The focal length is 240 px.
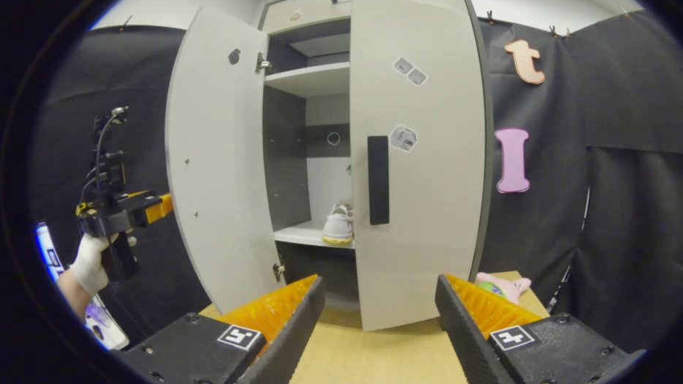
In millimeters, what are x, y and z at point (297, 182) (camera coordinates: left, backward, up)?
(141, -738, 35)

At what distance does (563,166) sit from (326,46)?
1127 millimetres

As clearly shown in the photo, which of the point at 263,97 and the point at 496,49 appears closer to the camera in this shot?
the point at 263,97

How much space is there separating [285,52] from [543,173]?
1142 millimetres

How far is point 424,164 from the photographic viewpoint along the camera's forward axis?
1.280 ft

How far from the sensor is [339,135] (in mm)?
757

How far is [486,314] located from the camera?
0.082 metres

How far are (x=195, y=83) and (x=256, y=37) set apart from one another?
0.233 m

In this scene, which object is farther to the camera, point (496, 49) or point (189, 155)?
point (496, 49)

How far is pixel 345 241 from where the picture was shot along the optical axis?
521 mm

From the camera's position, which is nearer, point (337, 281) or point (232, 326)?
point (232, 326)

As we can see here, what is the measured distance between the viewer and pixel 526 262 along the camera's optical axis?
85.0 centimetres

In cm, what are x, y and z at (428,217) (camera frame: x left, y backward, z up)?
(-16.2, -41.5, -5.6)

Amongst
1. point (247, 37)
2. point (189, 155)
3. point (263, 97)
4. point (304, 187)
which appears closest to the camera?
point (189, 155)

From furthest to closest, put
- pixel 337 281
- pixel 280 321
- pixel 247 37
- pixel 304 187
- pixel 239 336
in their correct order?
pixel 304 187 → pixel 337 281 → pixel 247 37 → pixel 280 321 → pixel 239 336

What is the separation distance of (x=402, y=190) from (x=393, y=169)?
46 mm

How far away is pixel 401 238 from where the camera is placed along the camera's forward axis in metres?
0.429

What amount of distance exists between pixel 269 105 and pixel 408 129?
0.370m

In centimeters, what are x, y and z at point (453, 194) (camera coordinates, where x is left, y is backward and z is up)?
(-21.0, -40.2, -0.6)

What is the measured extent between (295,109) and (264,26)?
32.3 centimetres

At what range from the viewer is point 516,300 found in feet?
1.828

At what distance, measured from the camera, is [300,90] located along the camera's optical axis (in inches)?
24.57

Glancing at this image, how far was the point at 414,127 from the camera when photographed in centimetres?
37.5
